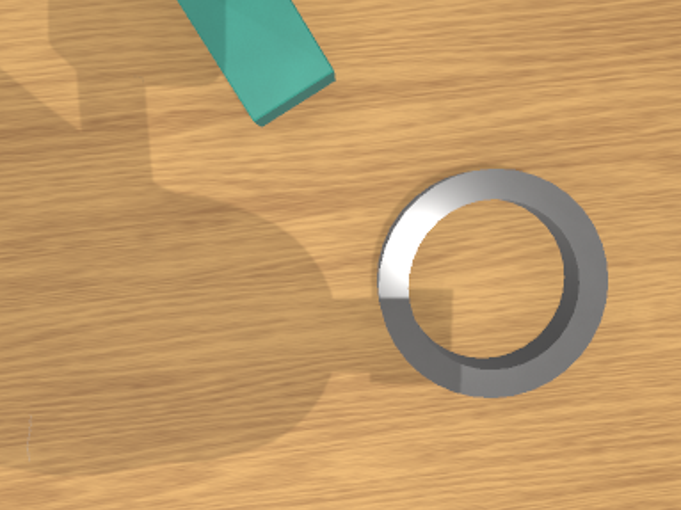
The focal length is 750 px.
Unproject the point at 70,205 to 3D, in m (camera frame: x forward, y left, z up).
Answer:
(0.352, 0.122, 0.022)

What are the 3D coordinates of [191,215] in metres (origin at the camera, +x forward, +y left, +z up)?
(0.351, 0.068, 0.018)

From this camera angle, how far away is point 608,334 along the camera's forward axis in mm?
353

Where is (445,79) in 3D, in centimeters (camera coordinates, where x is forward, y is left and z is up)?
(34.4, -4.8, 8.0)

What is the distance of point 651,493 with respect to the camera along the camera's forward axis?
0.360 meters

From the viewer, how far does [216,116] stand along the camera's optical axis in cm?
34.7

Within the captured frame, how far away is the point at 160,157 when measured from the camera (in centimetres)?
34.9

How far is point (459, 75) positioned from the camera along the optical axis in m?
0.344

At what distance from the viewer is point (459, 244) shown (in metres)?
0.351

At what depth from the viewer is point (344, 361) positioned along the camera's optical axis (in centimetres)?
35.6

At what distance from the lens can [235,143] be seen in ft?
1.143

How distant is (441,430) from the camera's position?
359 millimetres
